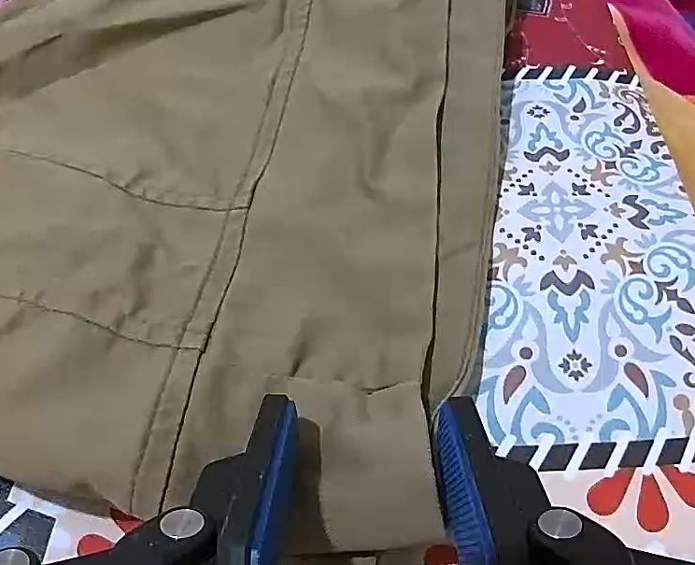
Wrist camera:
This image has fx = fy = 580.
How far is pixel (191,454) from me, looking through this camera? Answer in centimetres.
12.7 centimetres

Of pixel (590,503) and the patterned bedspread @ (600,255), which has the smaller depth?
Pixel (590,503)

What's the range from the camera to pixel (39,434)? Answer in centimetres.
12.8 centimetres

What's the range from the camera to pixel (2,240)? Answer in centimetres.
16.0 centimetres

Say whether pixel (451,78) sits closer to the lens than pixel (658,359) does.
No

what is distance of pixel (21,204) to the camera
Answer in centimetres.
16.8 centimetres

